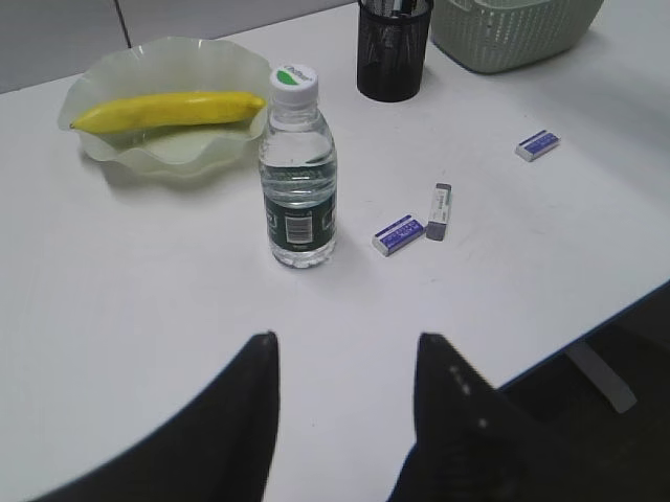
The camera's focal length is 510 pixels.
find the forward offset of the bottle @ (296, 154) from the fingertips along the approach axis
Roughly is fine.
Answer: Still 0.25m.
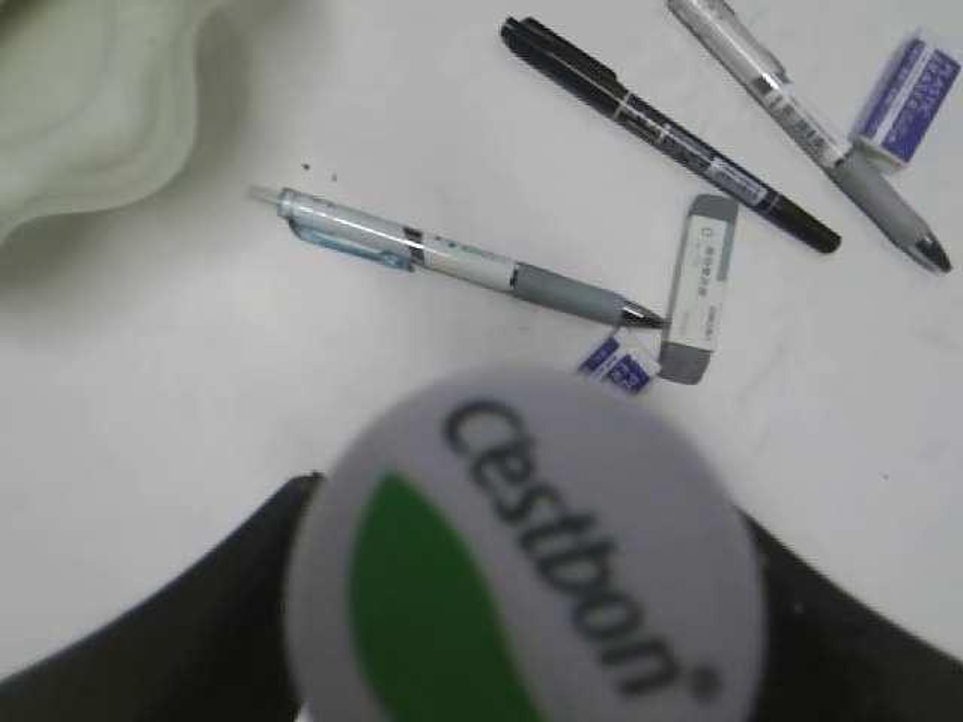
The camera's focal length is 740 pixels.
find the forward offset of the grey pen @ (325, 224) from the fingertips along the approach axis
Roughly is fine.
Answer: Still 0.15m.
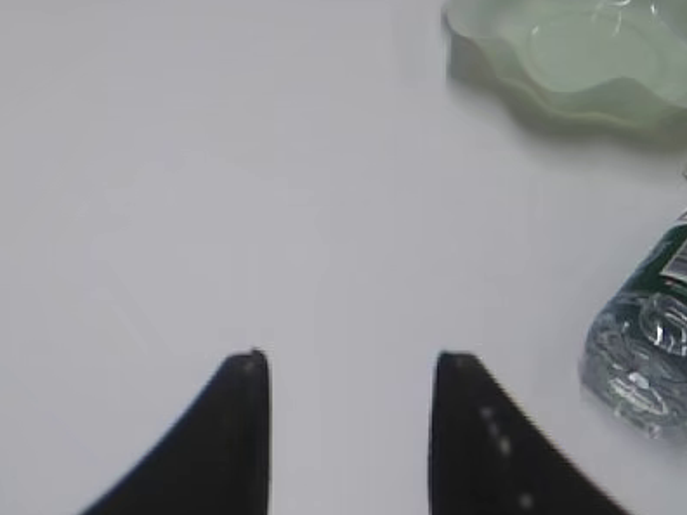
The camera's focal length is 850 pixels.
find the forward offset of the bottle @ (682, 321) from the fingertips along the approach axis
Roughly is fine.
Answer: Still 0.22m.
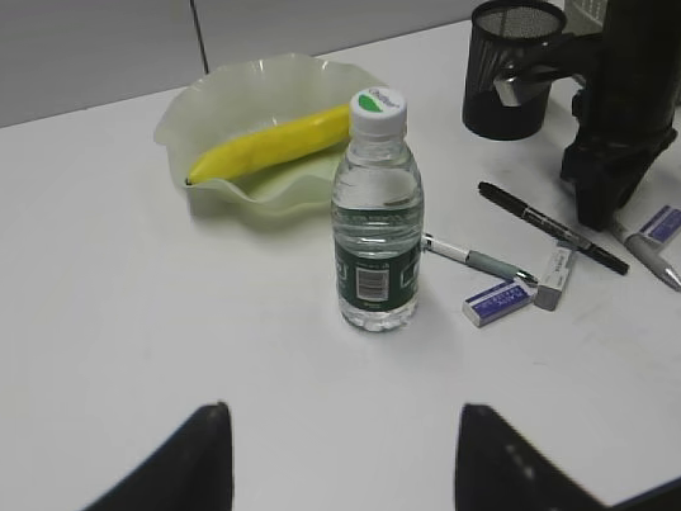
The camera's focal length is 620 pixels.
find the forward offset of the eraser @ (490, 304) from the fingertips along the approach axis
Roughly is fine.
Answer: Still 0.31m.
